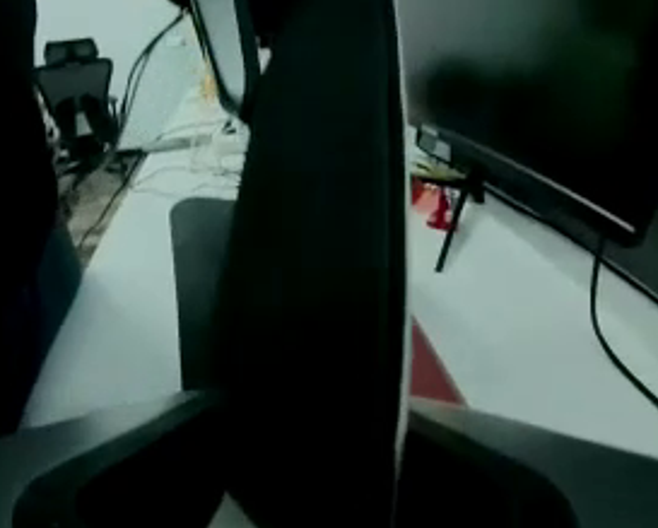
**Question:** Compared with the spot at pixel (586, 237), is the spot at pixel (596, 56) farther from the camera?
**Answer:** No.

